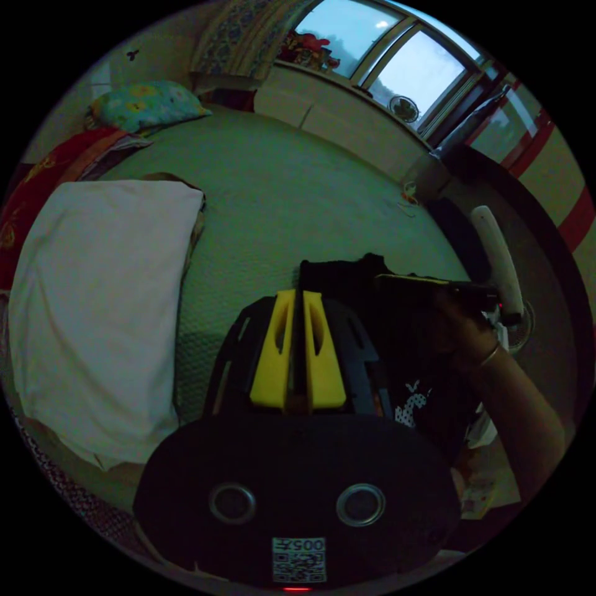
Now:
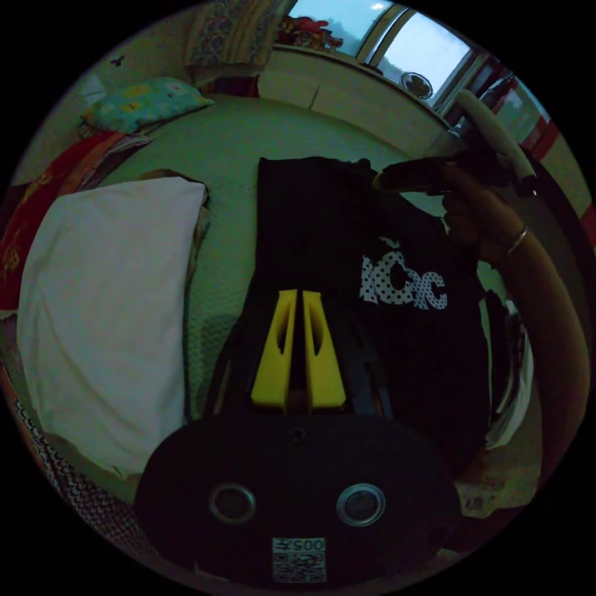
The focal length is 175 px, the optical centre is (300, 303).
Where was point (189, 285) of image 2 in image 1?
[183, 281]
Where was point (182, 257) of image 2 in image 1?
[181, 254]
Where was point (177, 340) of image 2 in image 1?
[171, 328]
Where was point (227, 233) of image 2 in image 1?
[220, 237]
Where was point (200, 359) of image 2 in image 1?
[190, 349]
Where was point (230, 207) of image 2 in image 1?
[223, 214]
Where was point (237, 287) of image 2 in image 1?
[228, 285]
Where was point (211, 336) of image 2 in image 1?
[202, 329]
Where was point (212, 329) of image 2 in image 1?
[203, 322]
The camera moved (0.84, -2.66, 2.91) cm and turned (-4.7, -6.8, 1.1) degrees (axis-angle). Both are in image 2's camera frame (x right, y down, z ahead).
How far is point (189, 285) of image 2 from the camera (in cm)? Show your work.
Same point in image 1: (183, 281)
Lens distortion: too large to triangulate
Depth ≈ 23.6 cm
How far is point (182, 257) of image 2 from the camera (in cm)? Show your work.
Same point in image 1: (181, 254)
Lens distortion: too large to triangulate
Depth ≈ 20.2 cm
